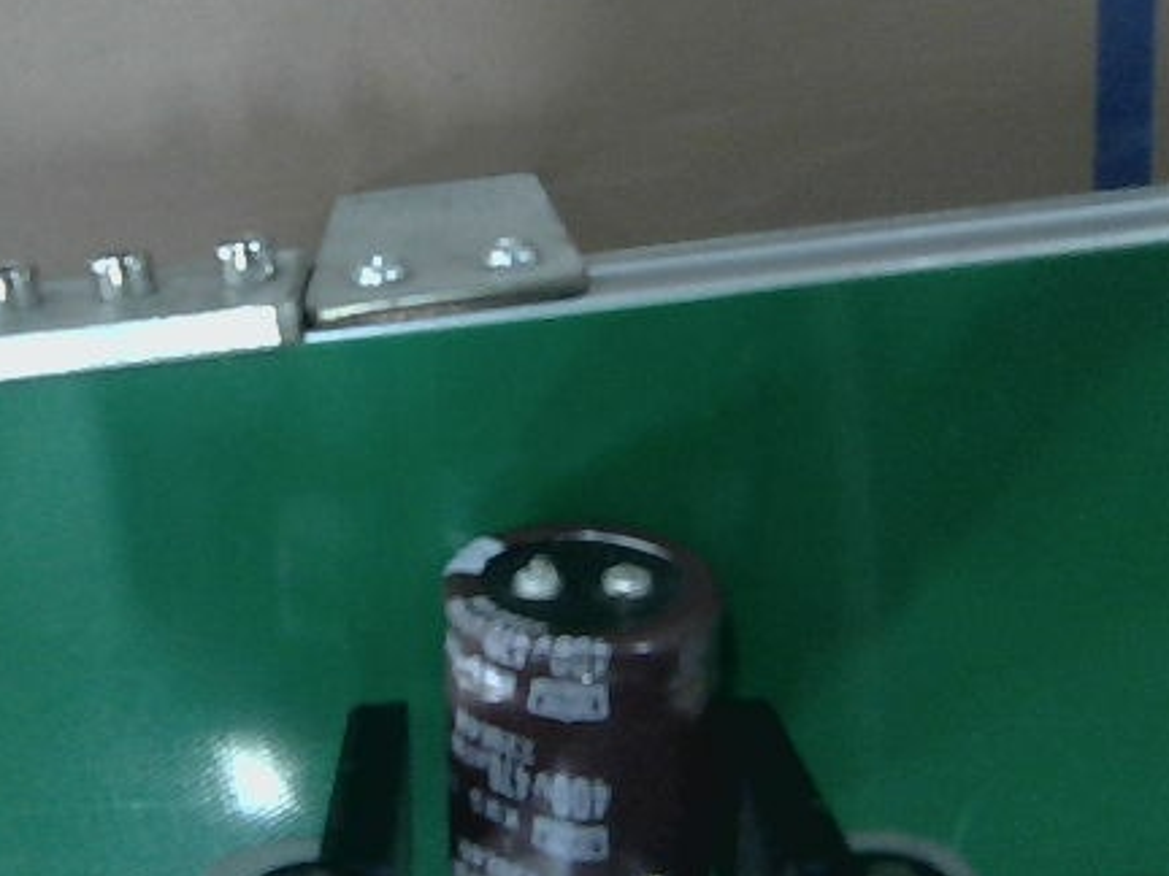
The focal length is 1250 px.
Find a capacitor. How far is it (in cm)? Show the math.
Location: (580, 734)
Opposite edges: (449, 755), (723, 749)
Span in pixels = √((723 − 449)² + (755 − 749)²) = 274 px
Real span ≈ 3.1 cm
Distance = focal length × real span / span in pixels = 1250 × 3.1 / 274 = 14.1 cm
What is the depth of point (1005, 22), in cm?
20.6
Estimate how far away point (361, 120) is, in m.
0.207
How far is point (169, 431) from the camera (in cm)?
14.7
